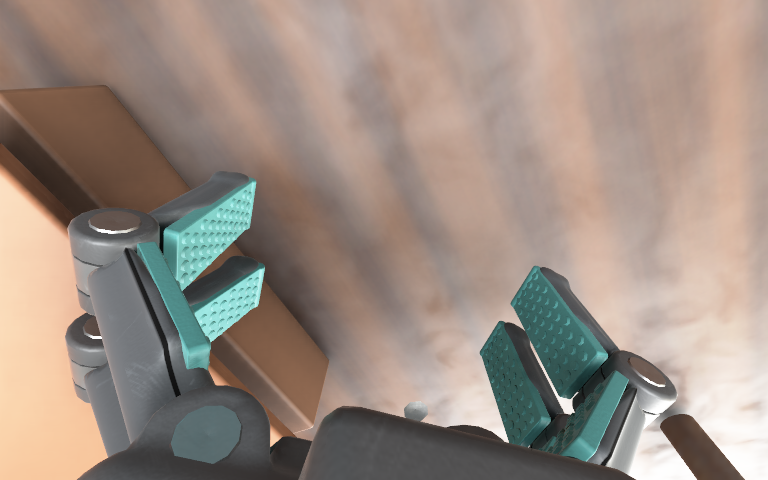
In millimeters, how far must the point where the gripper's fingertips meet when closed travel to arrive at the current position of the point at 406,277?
45

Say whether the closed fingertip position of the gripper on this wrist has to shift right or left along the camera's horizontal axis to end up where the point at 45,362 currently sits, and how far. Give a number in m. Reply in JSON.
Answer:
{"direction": "left", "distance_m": 0.100}

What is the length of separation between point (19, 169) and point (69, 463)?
93mm

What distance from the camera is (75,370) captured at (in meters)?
0.08

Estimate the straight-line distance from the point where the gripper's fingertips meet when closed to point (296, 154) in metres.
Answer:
0.07

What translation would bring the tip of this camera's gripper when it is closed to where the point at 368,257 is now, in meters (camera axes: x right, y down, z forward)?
(-0.007, -0.006, 0.038)

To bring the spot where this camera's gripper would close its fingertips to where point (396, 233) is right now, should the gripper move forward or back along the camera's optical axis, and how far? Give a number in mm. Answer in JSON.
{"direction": "forward", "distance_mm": 31}

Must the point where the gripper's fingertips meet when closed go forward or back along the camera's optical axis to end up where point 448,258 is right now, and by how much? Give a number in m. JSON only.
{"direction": "forward", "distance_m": 0.036}

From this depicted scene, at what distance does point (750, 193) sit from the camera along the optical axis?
0.486ft

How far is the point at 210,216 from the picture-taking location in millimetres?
92

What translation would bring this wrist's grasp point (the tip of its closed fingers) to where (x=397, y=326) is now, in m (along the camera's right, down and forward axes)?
(0.009, 0.036, 0.058)

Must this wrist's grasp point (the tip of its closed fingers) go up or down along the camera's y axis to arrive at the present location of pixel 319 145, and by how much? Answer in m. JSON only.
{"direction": "up", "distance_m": 0.058}

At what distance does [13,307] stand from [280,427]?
0.10m

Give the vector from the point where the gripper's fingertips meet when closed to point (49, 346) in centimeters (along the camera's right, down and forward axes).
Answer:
(-9.9, 1.6, -3.7)

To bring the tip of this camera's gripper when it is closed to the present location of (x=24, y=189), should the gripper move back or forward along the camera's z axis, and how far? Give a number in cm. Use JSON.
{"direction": "back", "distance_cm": 4.6}

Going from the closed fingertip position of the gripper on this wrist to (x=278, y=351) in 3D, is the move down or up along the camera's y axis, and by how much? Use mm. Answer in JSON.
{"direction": "down", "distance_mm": 42}

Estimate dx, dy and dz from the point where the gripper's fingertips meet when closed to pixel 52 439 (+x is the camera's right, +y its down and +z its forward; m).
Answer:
(-0.103, 0.047, -0.032)

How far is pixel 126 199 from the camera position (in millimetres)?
126

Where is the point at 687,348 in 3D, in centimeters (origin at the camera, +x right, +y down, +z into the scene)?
(17.6, 6.3, 19.1)
